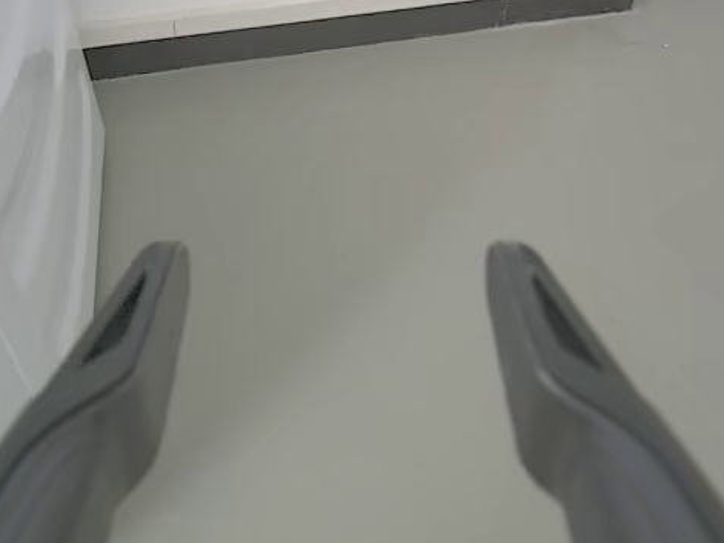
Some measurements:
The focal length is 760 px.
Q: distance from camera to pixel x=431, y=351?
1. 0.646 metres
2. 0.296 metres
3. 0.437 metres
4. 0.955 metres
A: 1. 0.646 metres
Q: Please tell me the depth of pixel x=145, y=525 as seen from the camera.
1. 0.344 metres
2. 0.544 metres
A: 2. 0.544 metres
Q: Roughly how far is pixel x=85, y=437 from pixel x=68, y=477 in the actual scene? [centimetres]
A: 0.5 centimetres.
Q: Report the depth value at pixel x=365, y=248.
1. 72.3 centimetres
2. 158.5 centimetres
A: 1. 72.3 centimetres
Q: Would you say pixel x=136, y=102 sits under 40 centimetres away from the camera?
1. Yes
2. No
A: 2. No
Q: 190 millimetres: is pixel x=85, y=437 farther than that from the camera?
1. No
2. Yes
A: 1. No
